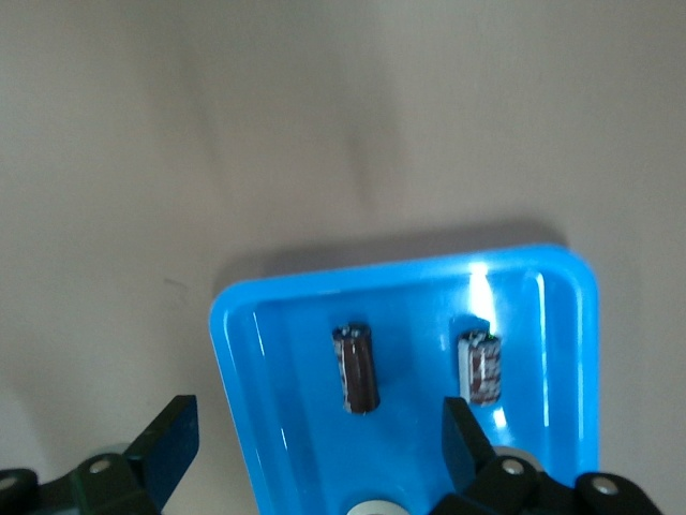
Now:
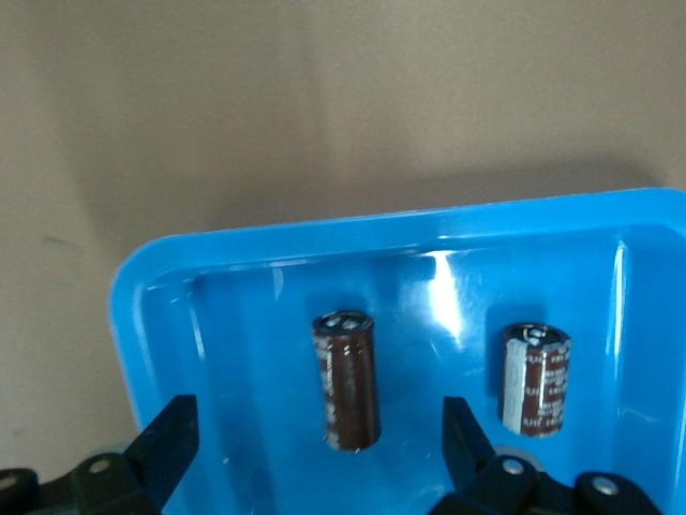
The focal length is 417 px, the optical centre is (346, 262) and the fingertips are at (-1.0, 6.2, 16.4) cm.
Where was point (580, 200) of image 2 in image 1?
[501, 253]
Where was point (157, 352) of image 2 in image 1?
[237, 353]
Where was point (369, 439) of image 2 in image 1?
[371, 405]
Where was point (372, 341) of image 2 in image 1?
[370, 342]
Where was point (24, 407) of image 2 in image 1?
[153, 387]
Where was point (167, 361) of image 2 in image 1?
[244, 358]
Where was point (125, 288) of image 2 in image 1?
[218, 313]
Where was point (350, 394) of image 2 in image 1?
[357, 377]
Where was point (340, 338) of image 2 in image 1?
[349, 341]
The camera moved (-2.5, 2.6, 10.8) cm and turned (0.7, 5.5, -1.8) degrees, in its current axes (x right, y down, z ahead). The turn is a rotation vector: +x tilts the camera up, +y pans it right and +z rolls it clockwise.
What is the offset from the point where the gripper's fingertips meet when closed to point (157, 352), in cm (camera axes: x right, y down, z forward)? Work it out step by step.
In image 1: (237, 353)
Lens distortion: small
Corrected for the turn = (237, 353) rotated by (-0.7, -5.5, 1.8) degrees = (190, 357)
Shift in x = 190 - 157 = 33 px
Pixels from centre = 190 - 346 = -156 px
Depth = (focal length * move right - pixels from centre * move ahead) / shift = (417 * (-2.5) - (-156) * 10.8) / 33 = (-1042.5 - (-1684.8)) / 33 = 642.3 / 33 = 19.5 cm
Right of the camera = (x - centre x) * depth / focal length = (157 - 346) * 19.5 / 417 = -8.8 cm
Down from the camera = (y - centre y) * depth / focal length = (352 - 262) * 19.5 / 417 = 4.2 cm
From the fingertips = (right, down, depth) - fingertips = (-8.8, 4.2, 19.5) - (-1.0, 6.2, 16.4) = (-7.8, -2.0, 3.1) cm
Is that point where the fingertips would close? no
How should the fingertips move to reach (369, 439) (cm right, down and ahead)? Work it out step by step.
In image 1: (371, 405)
Lens distortion: small
Corrected for the turn = (371, 405) rotated by (-0.7, -5.5, 1.8) degrees = (326, 411)
Shift in x = 326 - 369 = -43 px
Pixels from centre = 326 - 346 = -20 px
Depth = (focal length * move right - pixels from centre * move ahead) / shift = (417 * (-2.5) - (-20) * 10.8) / (-43) = (-1042.5 - (-216)) / (-43) = -826.5 / (-43) = 19.2 cm
Right of the camera = (x - centre x) * depth / focal length = (369 - 346) * 19.2 / 417 = 1.1 cm
Down from the camera = (y - centre y) * depth / focal length = (439 - 262) * 19.2 / 417 = 8.1 cm
From the fingertips = (right, down, depth) - fingertips = (1.1, 8.1, 19.2) - (-1.0, 6.2, 16.4) = (2.1, 1.9, 2.8) cm
Is that point where the fingertips would close? no
